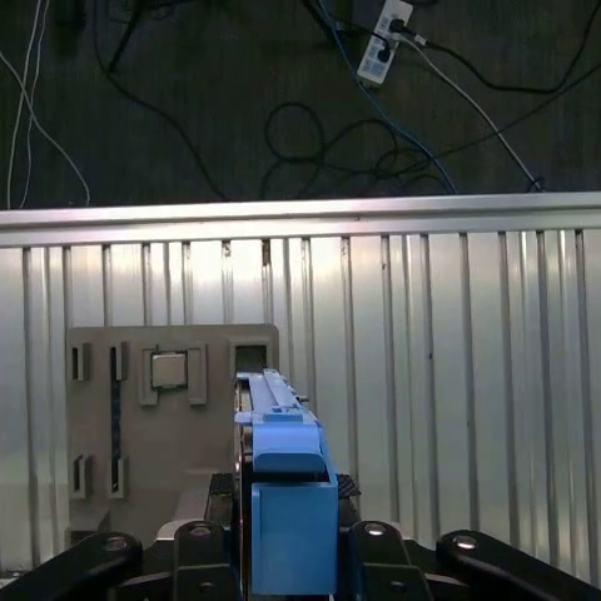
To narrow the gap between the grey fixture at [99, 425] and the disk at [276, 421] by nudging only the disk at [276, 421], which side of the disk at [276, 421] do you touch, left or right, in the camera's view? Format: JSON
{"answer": "right"}
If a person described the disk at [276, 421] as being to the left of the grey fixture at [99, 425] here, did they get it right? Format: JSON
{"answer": "no"}
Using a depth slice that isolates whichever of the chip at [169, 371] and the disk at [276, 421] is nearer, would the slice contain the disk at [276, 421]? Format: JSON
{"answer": "yes"}
